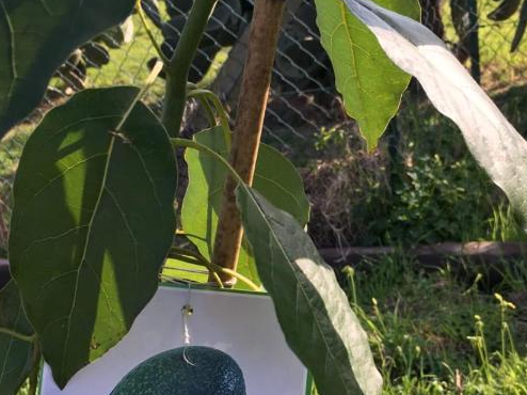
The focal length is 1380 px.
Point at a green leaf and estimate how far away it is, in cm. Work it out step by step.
Position in the image: (92, 223)
Endpoints: (62, 385), (115, 87)
Span in the image = sqrt((115 - 62)^2 + (385 - 87)^2) = 303 px
True span: about 12.5 cm
Depth = focal length * true span / span in the image = 1380 * 12.5 / 303 = 56.9 cm
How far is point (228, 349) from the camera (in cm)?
62.3
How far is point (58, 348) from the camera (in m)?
0.570
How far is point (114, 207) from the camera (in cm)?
57.0
